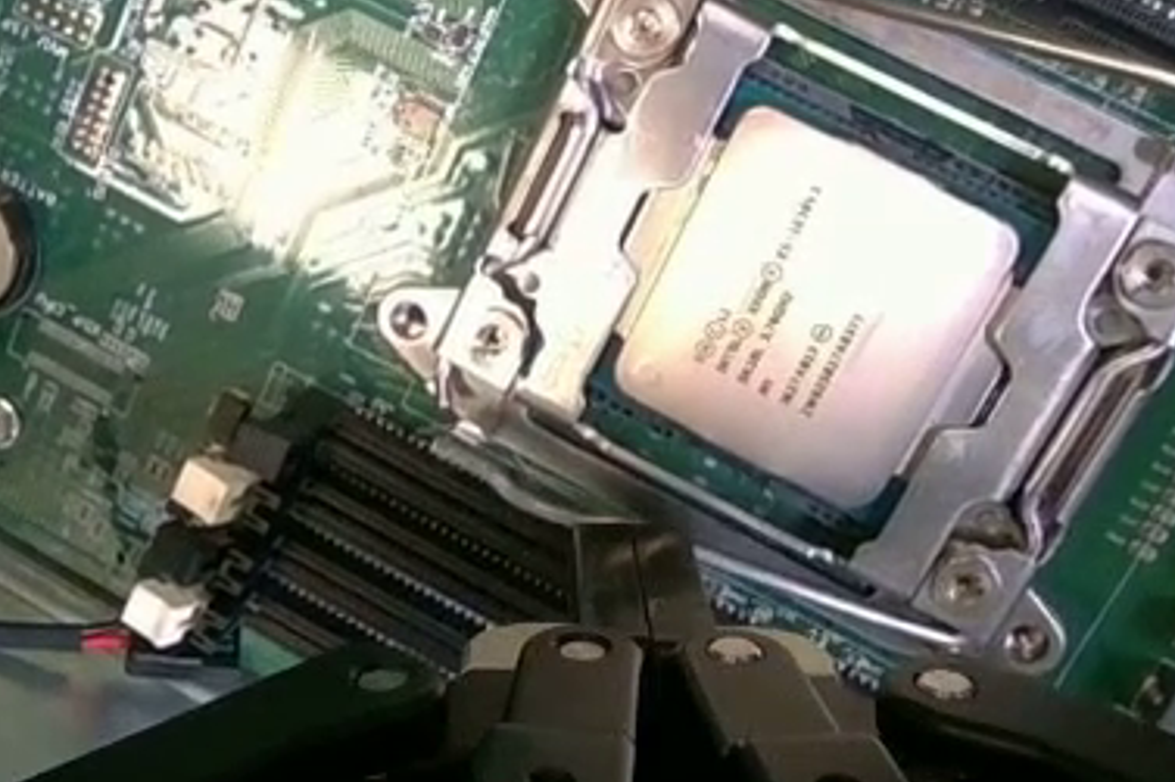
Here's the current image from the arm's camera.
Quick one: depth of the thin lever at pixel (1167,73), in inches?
about 5.7 in
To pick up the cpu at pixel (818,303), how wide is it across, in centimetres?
about 3.8 cm
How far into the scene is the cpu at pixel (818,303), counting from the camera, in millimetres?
about 154 mm
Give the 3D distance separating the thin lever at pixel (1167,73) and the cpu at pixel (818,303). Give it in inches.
about 1.9 in
